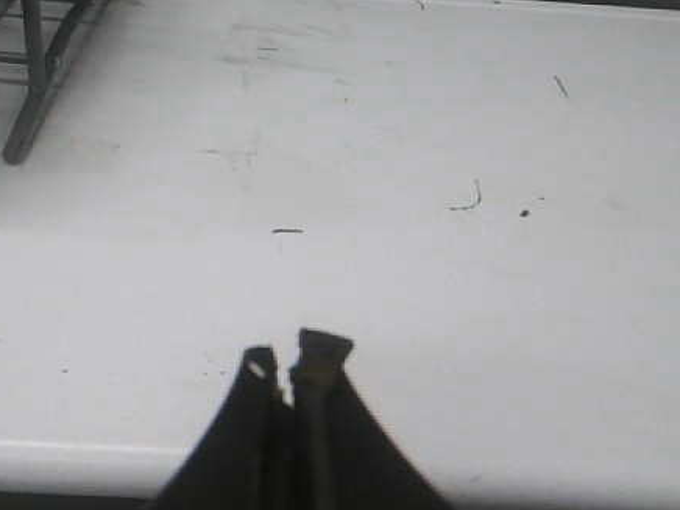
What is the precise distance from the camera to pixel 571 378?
32.0cm

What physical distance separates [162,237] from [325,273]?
0.079m

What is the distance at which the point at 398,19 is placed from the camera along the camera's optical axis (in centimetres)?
57.7

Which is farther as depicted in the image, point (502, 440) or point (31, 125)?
point (31, 125)

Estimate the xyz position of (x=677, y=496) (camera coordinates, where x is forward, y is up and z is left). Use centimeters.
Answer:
(29.0, -8.5, -11.9)

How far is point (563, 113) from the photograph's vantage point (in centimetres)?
49.0

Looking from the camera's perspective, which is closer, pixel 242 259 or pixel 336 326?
pixel 336 326

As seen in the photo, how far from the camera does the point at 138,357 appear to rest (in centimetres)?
30.3

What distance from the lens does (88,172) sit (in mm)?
394

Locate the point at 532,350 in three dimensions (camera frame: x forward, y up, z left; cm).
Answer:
(33.0, -3.9, -8.0)

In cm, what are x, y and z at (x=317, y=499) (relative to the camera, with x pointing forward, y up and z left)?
(7.7, -2.4, 0.2)

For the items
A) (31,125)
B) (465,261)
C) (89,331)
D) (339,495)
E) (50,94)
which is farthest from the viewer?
(50,94)

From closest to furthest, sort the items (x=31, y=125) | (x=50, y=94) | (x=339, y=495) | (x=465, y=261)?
(x=339, y=495) < (x=465, y=261) < (x=31, y=125) < (x=50, y=94)

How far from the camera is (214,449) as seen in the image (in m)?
0.085

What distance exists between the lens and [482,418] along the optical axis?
30.0cm

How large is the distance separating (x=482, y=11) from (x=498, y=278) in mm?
316

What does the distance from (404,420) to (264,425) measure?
0.211 m

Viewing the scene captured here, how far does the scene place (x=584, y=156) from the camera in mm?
450

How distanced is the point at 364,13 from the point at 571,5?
176 mm

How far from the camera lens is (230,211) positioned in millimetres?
379

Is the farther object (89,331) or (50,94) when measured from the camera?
(50,94)

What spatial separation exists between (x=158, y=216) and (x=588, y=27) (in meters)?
0.391

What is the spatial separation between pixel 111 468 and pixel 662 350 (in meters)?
0.228
